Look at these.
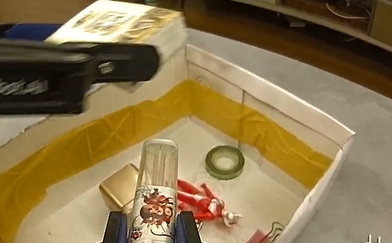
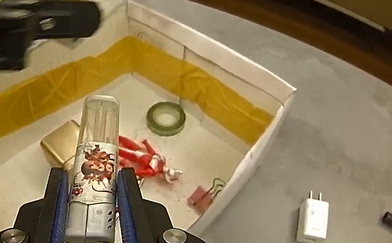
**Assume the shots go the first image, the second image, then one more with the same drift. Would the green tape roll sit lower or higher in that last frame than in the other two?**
higher

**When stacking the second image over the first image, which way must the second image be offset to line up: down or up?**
down

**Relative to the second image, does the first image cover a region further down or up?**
up

